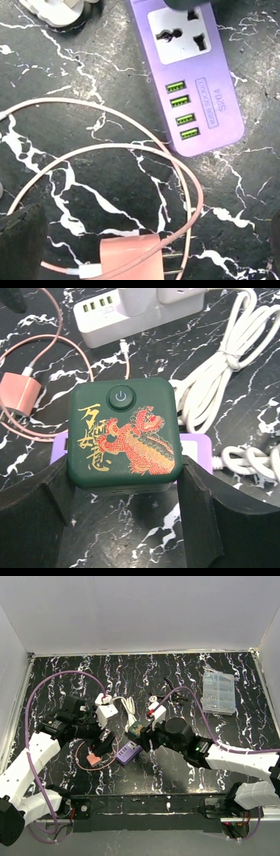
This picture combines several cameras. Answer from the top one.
the spot at (14, 91) z-depth: 271 mm
measured depth of the purple power strip at (196, 88): 244 mm
the spot at (5, 270) z-depth: 111 mm
camera depth of the spot at (14, 159): 272 mm
the spot at (258, 100) z-depth: 276 mm
